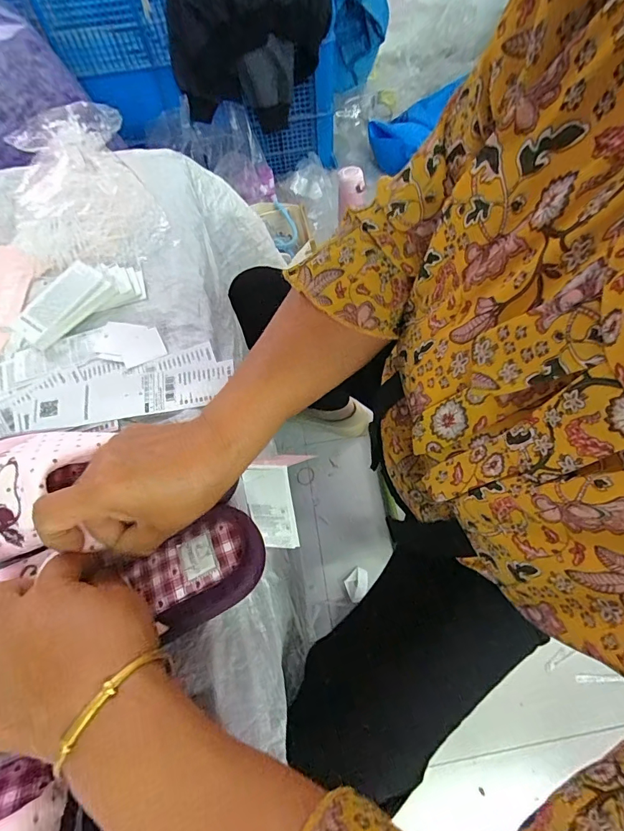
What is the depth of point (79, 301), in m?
0.417
